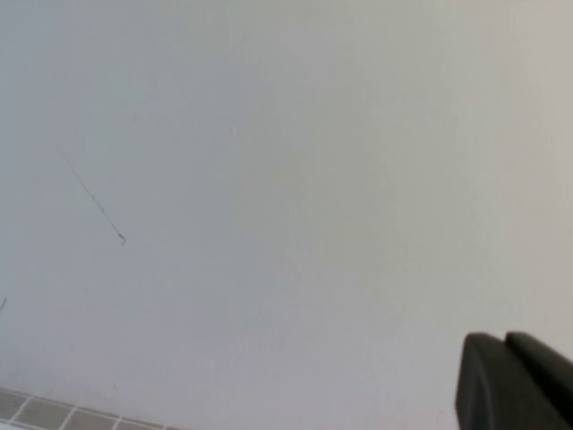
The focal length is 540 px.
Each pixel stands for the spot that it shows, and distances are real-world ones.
**How far is the spot at (407,28) located from the spot at (493,252)?**
My estimate is 219 mm.

**How far is the spot at (431,82) located from the spot at (244,361)?**
My estimate is 330 mm.

**How far is the spot at (537,215) located from the spot at (542,310)?**
My estimate is 95 mm.

**Checking: how far is the spot at (320,349) from my camera right now?**
Approximately 559 mm.

**Distance to the spot at (244,361) exceeds distance to the spot at (431,82) by how much?**
91 mm more distance.

**From the viewpoint of this shot, is the spot at (493,252) under 800 mm away?**
Yes

**distance camera the spot at (407,28)**
Somewhere near 469 mm.

**Please report the distance between the lens and the spot at (542,310).**
Estimated at 527 mm.

